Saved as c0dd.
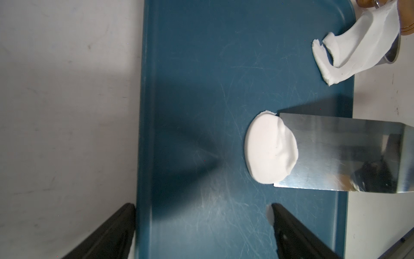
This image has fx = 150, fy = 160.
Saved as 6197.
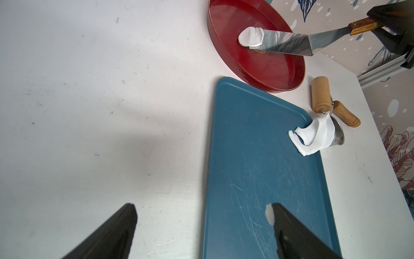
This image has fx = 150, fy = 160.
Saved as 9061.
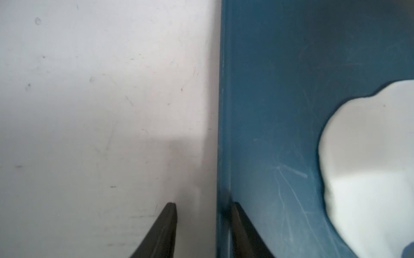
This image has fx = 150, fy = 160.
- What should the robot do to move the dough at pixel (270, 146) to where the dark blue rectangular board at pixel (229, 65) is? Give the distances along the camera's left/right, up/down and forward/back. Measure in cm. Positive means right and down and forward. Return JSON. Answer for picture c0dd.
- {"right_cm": -4.4, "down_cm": -6.8, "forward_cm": -1.8}
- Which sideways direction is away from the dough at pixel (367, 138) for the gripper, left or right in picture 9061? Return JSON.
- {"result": "left"}
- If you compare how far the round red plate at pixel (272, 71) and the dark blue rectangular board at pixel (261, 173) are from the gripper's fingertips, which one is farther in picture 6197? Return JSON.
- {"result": "round red plate"}
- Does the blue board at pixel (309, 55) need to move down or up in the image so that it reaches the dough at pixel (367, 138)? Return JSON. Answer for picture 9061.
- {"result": "down"}
